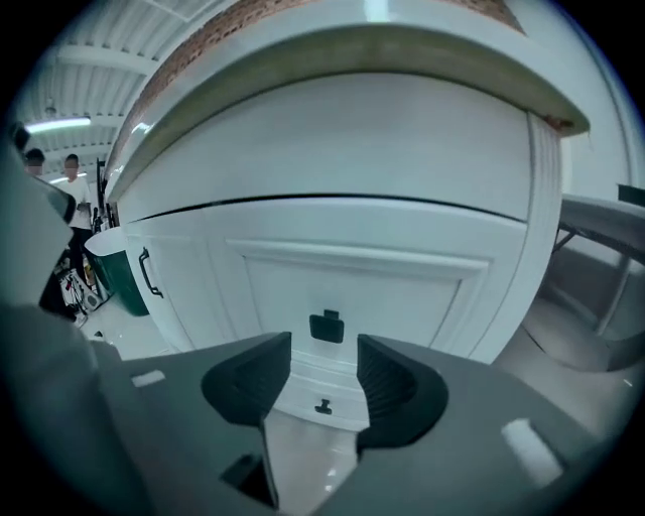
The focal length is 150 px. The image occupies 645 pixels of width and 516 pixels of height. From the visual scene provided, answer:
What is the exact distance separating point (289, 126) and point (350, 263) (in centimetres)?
10.4

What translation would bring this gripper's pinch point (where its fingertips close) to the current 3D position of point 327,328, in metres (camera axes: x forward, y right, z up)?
(0.023, 0.010, -0.010)

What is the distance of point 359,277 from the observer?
110 mm

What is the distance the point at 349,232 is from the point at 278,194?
0.187 feet

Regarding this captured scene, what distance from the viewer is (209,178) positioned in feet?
0.37

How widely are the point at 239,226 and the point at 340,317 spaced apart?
119mm

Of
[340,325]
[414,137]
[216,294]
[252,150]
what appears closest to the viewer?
[414,137]

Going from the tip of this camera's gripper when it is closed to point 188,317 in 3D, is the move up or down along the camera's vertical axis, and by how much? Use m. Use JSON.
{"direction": "down", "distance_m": 0.068}

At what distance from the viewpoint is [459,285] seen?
90 millimetres

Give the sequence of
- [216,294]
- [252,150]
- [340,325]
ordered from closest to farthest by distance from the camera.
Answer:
[252,150], [340,325], [216,294]

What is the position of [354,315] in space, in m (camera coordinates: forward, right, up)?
(0.125, 0.026, -0.050)

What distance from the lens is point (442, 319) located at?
0.339 feet

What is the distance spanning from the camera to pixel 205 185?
0.380 ft

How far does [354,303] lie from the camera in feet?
0.39

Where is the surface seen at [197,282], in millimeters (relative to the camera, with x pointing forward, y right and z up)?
(176, -178, -35)

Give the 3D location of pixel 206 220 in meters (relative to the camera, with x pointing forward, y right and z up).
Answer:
(0.131, -0.121, 0.039)

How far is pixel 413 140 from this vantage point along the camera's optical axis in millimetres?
68

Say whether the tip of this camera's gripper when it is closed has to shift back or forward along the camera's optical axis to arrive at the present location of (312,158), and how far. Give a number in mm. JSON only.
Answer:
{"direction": "back", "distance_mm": 19}

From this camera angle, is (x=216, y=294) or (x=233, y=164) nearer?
(x=233, y=164)

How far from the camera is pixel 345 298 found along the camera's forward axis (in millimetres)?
121

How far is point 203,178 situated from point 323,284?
151 millimetres

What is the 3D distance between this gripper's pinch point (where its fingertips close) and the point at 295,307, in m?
0.04

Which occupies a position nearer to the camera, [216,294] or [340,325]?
[340,325]

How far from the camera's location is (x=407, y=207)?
84 mm

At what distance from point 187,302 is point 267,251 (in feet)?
0.76

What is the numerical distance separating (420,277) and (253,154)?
15.1 centimetres
